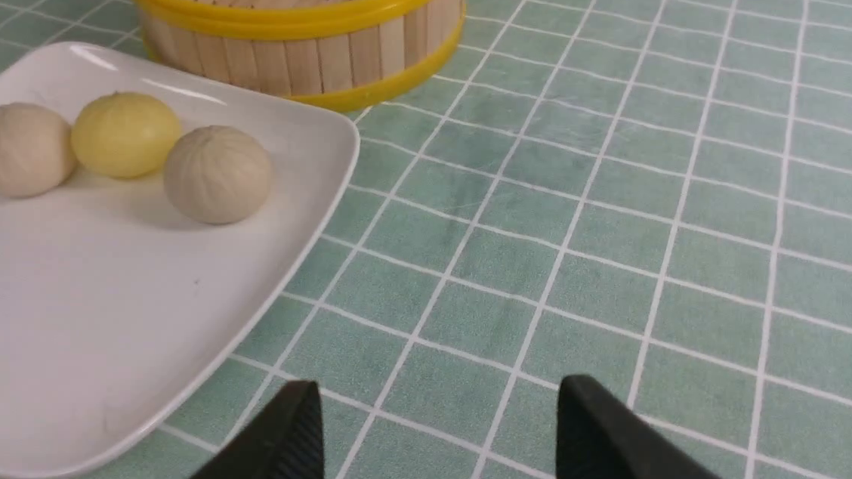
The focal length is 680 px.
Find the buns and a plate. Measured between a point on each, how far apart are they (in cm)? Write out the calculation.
Buns: pixel (217, 174), depth ≈ 32.3 cm
Plate: pixel (64, 330), depth ≈ 30.6 cm
Offset in the image plane ≈ 9.5 cm
Depth offset = 32.3 − 30.6 = 1.7 cm
Total distance = √(offset in the image plane² + depth offset²) = √(9.5² + 1.7²) = 9.7 cm
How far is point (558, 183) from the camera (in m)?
0.374
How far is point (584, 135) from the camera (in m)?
0.402
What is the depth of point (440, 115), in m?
0.419
